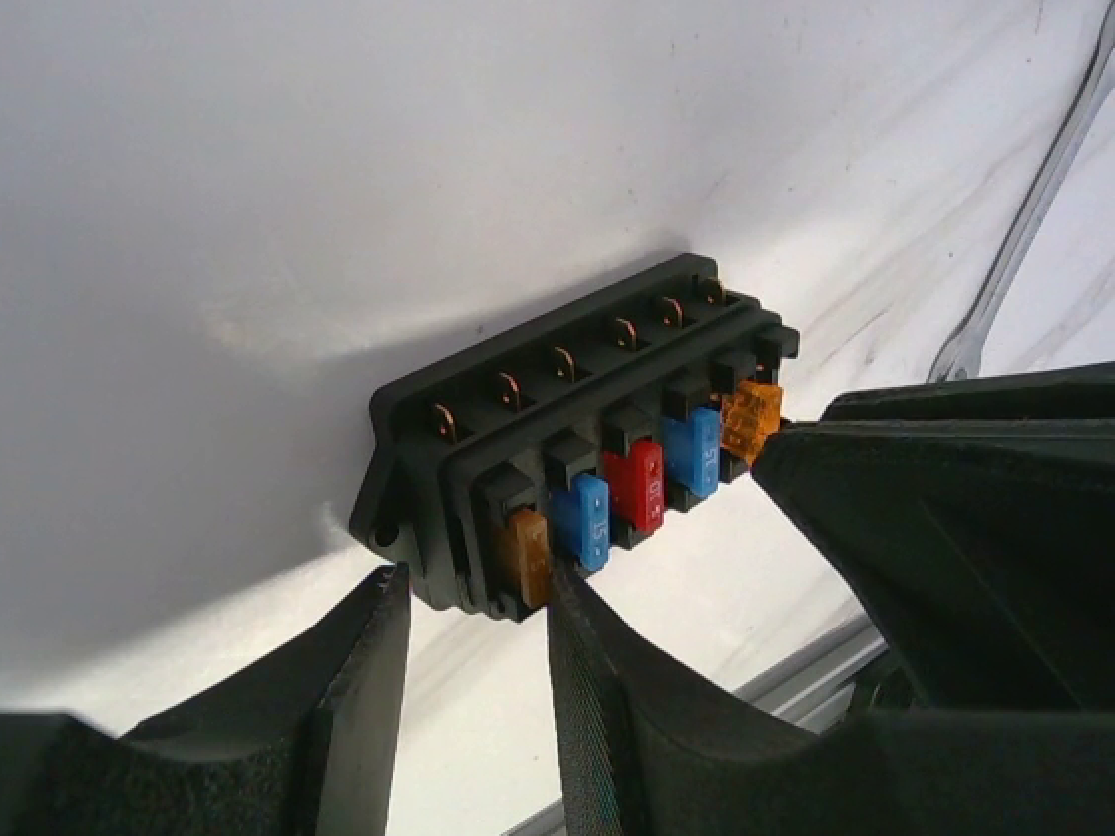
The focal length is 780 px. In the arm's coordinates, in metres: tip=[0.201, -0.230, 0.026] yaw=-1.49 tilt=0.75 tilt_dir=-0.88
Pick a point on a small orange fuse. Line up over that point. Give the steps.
Small orange fuse: pixel (523, 539)
Going straight down, the gripper lands at: (426, 557)
Gap right in the picture ≈ 0.009 m
Gap up in the picture ≈ 0.010 m
Picture right, in the arm's axes = (cos(yaw), sin(yaw)) = (cos(-1.49), sin(-1.49)) = (0.081, -0.997)
Picture up, in the arm's axes = (-sin(yaw), cos(yaw)) = (0.997, 0.081)
Move = gap right × picture right + gap up × picture up = 0.009 × (0.081, -0.997) + 0.010 × (0.997, 0.081) = (0.011, -0.008) m
New position = tip + move = (0.201, -0.230) + (0.011, -0.008) = (0.212, -0.238) m
Distance to move = √(0.011² + (-0.008)²) = 0.014 m
Lined up before moving (within 0.02 m)? 0.014 < 0.02, so yes
